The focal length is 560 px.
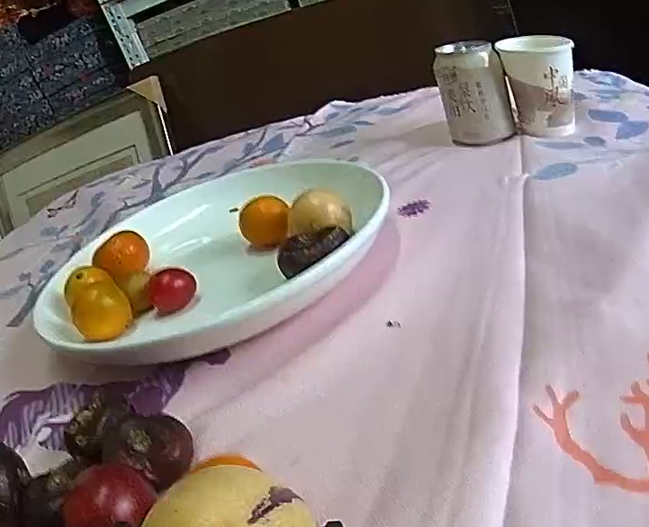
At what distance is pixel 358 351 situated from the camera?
26.8cm

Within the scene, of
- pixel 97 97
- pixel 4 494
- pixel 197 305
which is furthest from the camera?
pixel 97 97

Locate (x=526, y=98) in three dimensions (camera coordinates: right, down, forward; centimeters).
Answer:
(18.1, -15.4, 46.0)

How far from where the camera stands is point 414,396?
23.0 centimetres

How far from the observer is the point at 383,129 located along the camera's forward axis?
592mm

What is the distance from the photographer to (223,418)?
25.0 centimetres

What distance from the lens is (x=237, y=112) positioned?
1.32 metres

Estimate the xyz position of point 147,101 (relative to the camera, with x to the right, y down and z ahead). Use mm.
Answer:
(-419, -422, 1300)

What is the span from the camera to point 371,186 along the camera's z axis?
37.7 cm

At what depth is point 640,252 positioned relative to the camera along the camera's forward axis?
0.27 m

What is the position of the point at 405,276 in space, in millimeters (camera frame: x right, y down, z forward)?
(47, 6, 319)

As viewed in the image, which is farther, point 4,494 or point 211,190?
point 211,190

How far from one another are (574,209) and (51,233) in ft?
1.98

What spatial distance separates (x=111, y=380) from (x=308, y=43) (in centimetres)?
109.5

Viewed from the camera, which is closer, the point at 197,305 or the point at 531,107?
the point at 197,305

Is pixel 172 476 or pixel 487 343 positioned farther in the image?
pixel 487 343

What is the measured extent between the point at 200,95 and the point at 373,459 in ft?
4.13

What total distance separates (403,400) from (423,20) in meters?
1.12

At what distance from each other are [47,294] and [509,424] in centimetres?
32.2

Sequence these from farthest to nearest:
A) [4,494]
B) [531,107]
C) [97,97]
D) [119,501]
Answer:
[97,97]
[531,107]
[4,494]
[119,501]

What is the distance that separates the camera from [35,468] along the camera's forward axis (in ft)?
0.82

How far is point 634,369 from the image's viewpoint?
0.673ft

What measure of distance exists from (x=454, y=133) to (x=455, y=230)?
19.2cm
